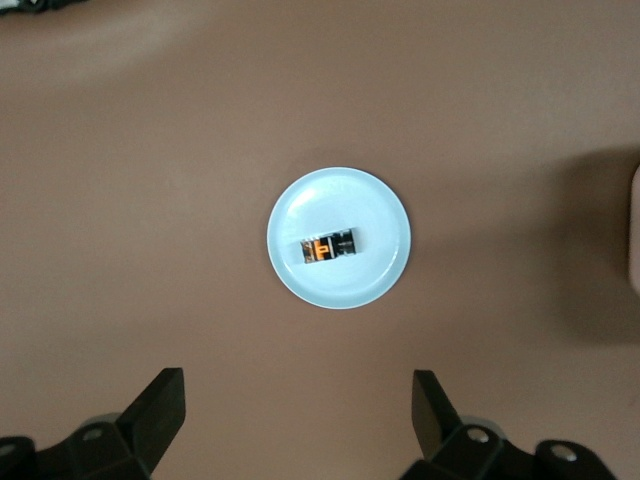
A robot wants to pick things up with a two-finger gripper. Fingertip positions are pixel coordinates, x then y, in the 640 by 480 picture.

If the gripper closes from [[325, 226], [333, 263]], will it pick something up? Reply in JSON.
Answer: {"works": true}

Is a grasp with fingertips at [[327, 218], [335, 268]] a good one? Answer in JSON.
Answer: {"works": true}

